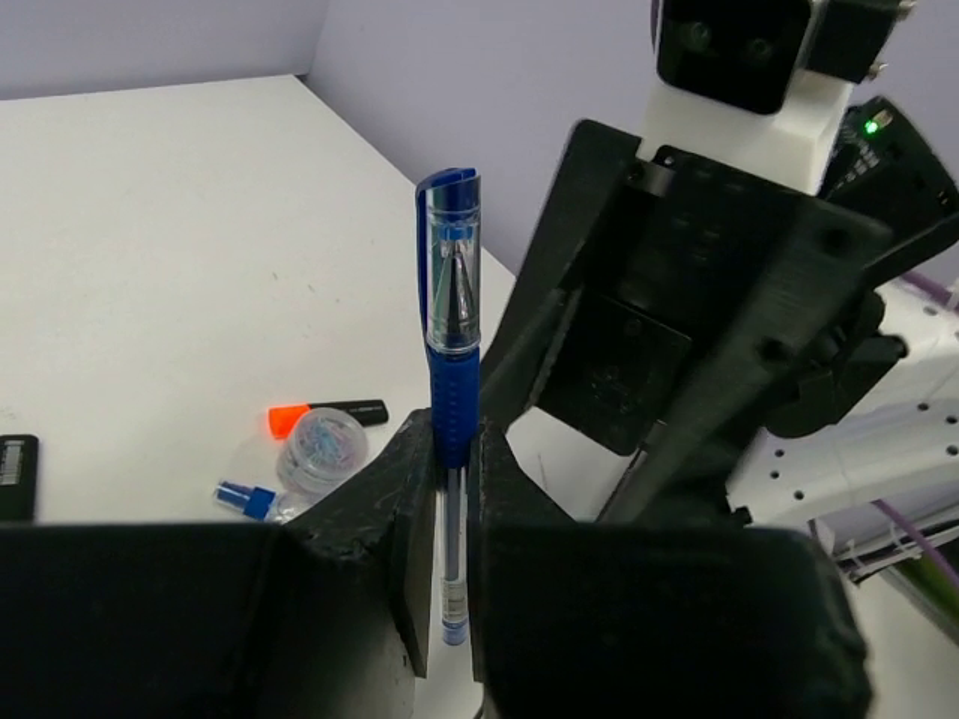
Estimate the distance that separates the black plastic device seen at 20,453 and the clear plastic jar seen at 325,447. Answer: roughly 19.5cm
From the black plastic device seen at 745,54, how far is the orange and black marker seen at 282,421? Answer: roughly 42.2cm
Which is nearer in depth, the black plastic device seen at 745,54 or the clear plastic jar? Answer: the black plastic device
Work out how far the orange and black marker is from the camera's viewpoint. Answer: roughly 48.2cm
